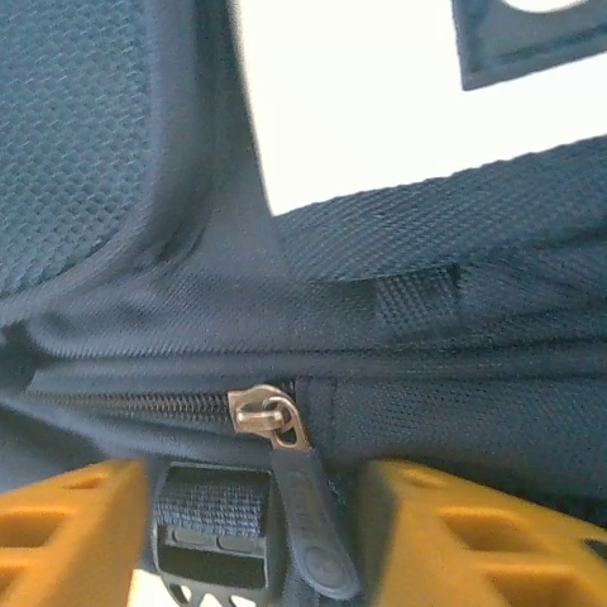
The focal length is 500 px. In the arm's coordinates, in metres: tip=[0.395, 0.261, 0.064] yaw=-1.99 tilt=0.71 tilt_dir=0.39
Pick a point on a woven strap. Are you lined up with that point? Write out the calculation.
Woven strap: pixel (218, 500)
Going straight down, the gripper lands at: (254, 480)
Gap right in the image ≈ -0.005 m
Gap up in the image ≈ -0.003 m
Image right, in the arm's axes = (cos(yaw), sin(yaw)) = (cos(-1.99), sin(-1.99)) = (-0.407, -0.913)
Image up, in the arm's axes = (-sin(yaw), cos(yaw)) = (0.913, -0.407)
Move = gap right · image right + gap up · image up = -0.005 · (-0.407, -0.913) + (-0.003) · (0.913, -0.407) = (-0.001, 0.006) m
Target = tip + move = (0.395, 0.261) + (-0.001, 0.006) = (0.394, 0.267) m
Length of the move = √((-0.001)² + 0.006²) = 0.006 m
Lined up (within 0.02 m)? 0.006 < 0.02, so yes
